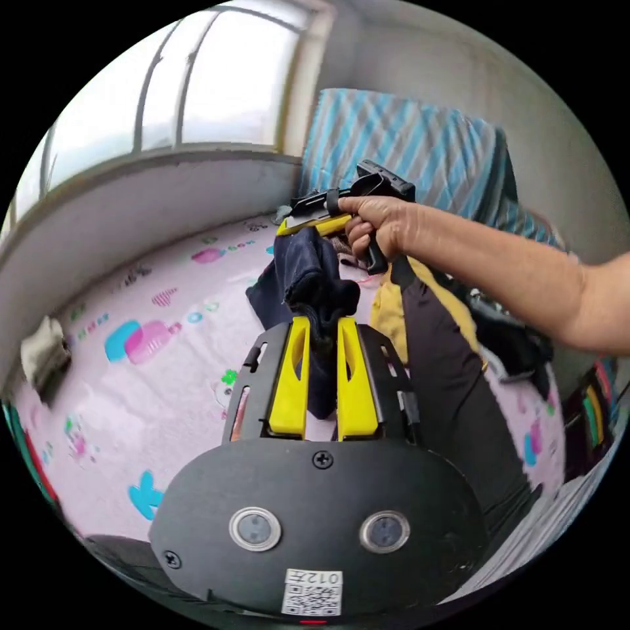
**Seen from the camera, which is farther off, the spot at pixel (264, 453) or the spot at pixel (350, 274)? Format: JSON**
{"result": "spot at pixel (350, 274)"}

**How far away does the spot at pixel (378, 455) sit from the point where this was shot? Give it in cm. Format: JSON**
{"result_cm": 4.7}

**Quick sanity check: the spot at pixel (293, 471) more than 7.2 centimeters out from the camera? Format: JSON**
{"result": false}

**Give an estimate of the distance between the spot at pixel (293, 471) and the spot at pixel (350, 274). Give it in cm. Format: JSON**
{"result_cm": 84.5}

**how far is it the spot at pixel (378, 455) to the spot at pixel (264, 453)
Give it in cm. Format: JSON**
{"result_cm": 3.6}

